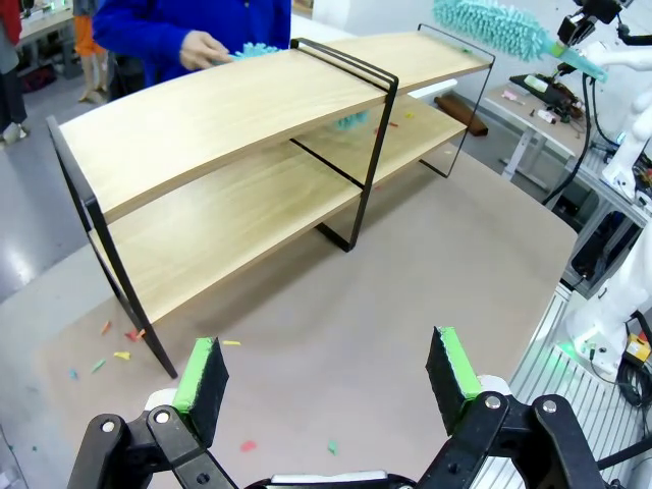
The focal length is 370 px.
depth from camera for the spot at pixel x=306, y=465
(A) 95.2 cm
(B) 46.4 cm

(B) 46.4 cm

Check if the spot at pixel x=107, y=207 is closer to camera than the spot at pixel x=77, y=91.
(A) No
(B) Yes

(B) Yes

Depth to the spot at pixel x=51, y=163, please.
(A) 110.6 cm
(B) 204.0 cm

(B) 204.0 cm

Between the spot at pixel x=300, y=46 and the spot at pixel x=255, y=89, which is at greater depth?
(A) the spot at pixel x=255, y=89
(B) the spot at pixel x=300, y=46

(B) the spot at pixel x=300, y=46

